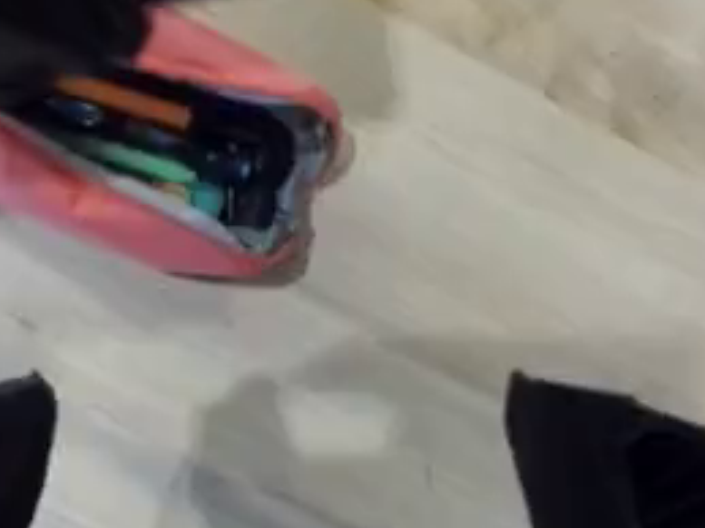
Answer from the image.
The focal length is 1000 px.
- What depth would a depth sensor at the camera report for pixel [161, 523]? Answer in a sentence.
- Pixel [161, 523] sits about 18.1 inches away.
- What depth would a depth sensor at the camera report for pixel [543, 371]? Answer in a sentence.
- Pixel [543, 371] sits about 18.6 inches away.
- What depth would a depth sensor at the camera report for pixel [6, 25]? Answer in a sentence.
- Pixel [6, 25] sits about 8.8 inches away.
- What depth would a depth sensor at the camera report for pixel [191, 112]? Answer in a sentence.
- Pixel [191, 112] sits about 17.3 inches away.
